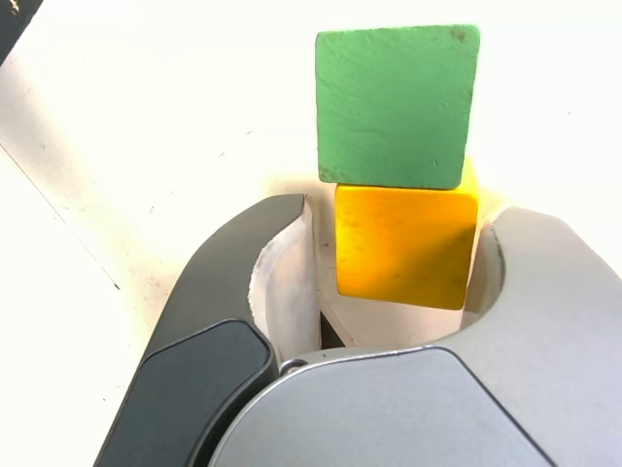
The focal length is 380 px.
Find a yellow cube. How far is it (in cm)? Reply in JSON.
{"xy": [404, 238], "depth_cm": 11.2}
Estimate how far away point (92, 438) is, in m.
0.322
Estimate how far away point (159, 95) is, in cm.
16.0
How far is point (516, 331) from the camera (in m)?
0.062
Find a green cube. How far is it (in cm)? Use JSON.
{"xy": [394, 88], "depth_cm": 9.6}
